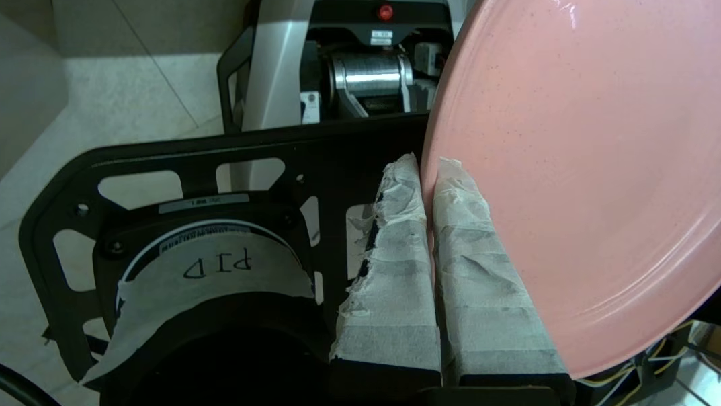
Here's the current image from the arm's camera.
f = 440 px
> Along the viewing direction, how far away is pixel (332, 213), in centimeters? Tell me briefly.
Measured from the camera, pixel (332, 213) is 24.5 cm away.
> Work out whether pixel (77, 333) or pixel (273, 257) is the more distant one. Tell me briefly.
Of pixel (77, 333) and pixel (273, 257), the camera is farther from pixel (77, 333).
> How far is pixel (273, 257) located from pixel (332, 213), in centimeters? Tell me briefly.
From pixel (273, 257) to pixel (332, 213) it is 5.7 cm.
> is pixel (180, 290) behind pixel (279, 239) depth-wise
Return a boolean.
false
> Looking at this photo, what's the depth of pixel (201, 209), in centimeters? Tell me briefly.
The range from the camera to pixel (201, 209) is 20.8 cm.
